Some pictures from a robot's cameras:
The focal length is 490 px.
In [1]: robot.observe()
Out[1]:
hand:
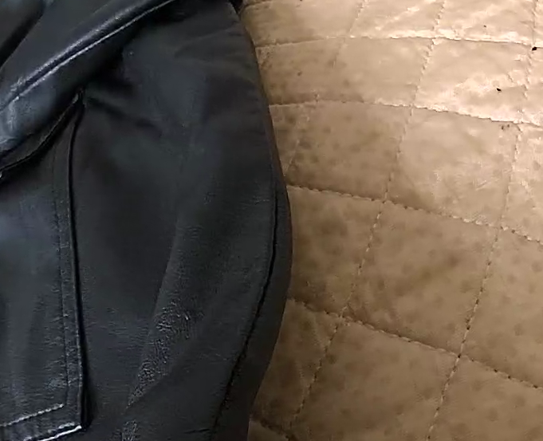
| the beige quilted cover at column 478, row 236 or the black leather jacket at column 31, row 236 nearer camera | beige quilted cover |
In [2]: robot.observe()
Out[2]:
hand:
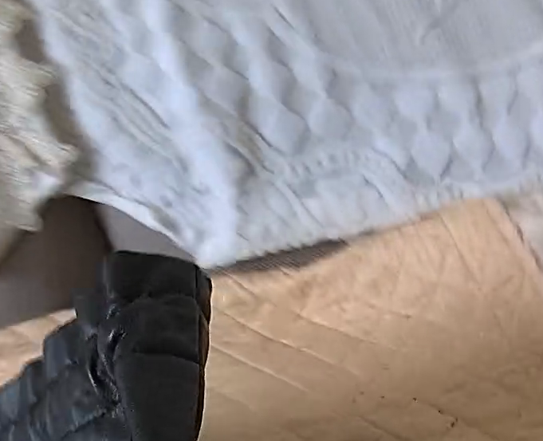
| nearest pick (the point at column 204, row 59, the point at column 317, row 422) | point at column 317, row 422 |
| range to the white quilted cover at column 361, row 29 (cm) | 35 |
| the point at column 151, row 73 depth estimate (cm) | 37 |
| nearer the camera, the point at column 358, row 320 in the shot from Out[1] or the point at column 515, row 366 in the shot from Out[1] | point at column 515, row 366 in the shot from Out[1] |
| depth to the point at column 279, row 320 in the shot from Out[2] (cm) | 36 |
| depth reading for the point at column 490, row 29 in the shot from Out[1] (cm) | 13 |
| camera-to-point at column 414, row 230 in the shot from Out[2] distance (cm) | 33 |
